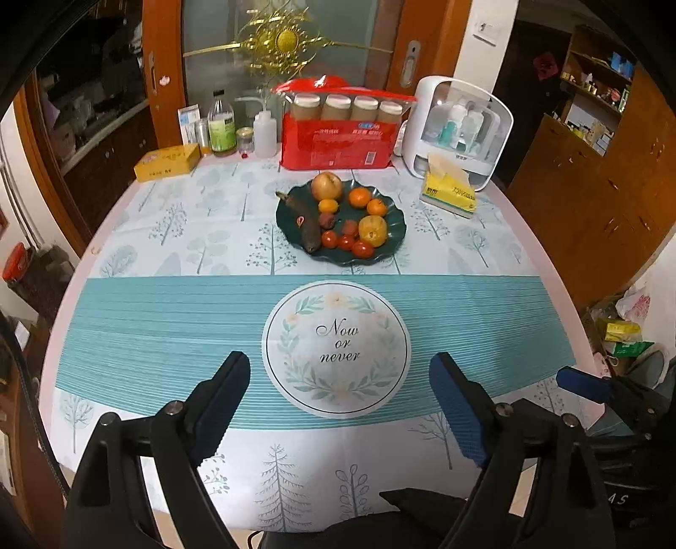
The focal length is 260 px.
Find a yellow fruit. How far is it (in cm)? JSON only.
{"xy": [372, 225], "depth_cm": 42.0}
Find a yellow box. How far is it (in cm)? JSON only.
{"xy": [172, 161], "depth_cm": 51.8}
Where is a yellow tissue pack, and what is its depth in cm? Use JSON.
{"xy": [447, 187], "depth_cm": 53.2}
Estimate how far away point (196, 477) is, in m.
0.05
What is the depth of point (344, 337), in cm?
35.2
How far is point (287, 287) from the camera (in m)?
0.39
